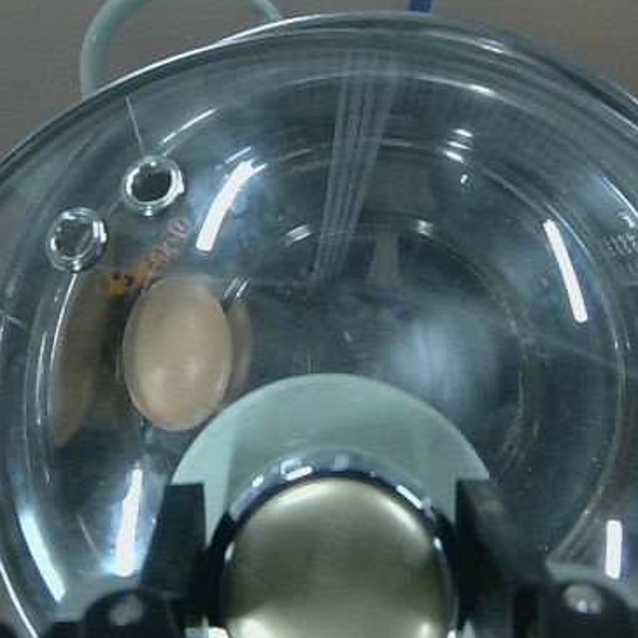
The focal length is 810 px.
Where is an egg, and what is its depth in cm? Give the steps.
Position in the image: (177, 354)
Opposite edges: (177, 277), (177, 430)
Span in pixels = 430 − 277 = 153 px
Physical span ≈ 5.6 cm
Depth = focal length × physical span / span in pixels = 810 × 5.6 / 153 = 29.6 cm
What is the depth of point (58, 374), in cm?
26.8
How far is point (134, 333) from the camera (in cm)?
29.1
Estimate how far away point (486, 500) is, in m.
0.141
